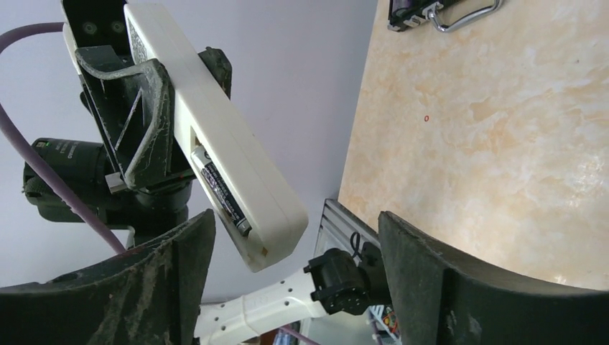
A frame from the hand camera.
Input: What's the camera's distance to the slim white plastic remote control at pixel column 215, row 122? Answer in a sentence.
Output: The z-distance from the camera to the slim white plastic remote control at pixel column 215, row 122 is 12.2 cm.
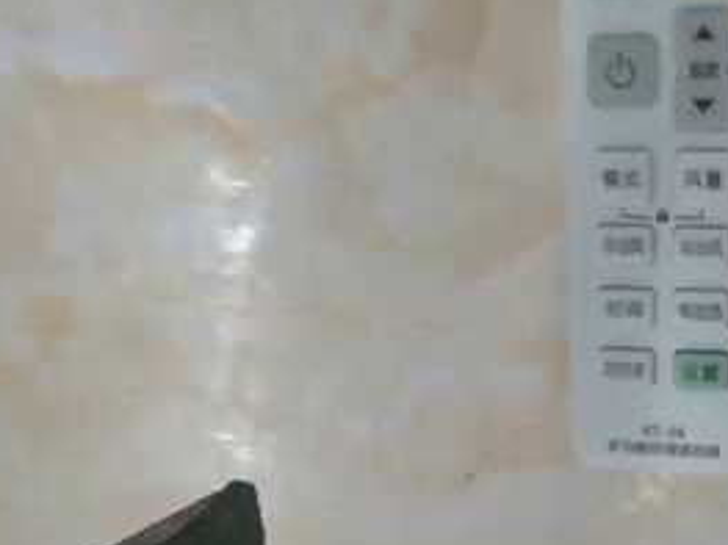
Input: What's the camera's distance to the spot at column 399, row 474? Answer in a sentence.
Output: The z-distance from the camera to the spot at column 399, row 474 is 25.4 cm.
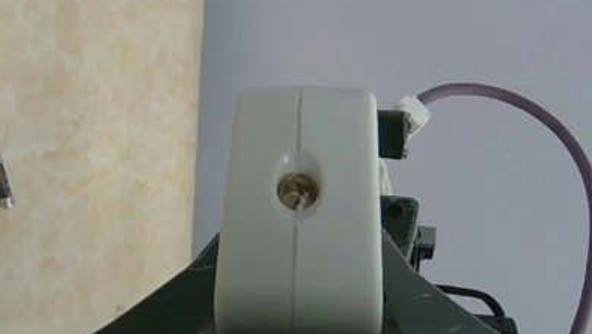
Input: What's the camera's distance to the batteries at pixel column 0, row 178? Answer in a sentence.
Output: The z-distance from the camera to the batteries at pixel column 0, row 178 is 49.3 cm.
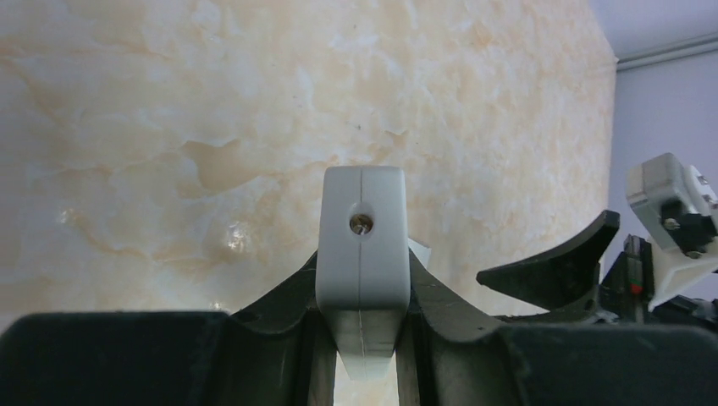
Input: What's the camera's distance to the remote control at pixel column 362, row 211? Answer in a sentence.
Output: The z-distance from the camera to the remote control at pixel column 362, row 211 is 8.7 cm.
